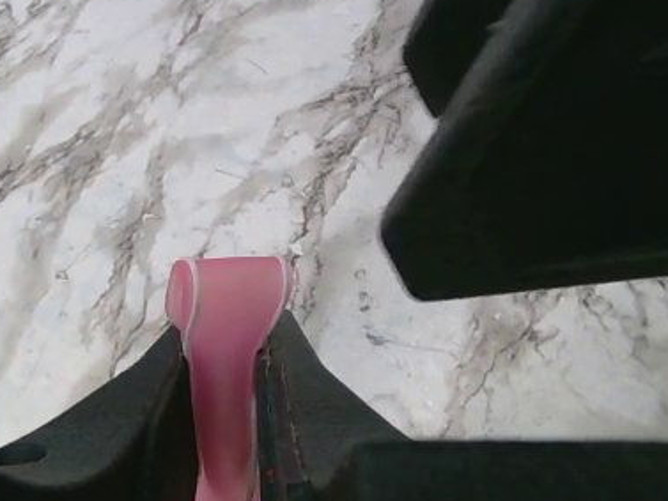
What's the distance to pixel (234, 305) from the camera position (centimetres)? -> 10.5 cm
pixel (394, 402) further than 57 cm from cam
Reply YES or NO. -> NO
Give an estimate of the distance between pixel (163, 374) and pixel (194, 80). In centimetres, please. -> 36.3 cm
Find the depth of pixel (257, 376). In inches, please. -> 4.4 in
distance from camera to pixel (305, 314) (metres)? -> 0.348 m
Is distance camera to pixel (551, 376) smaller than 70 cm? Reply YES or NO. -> YES
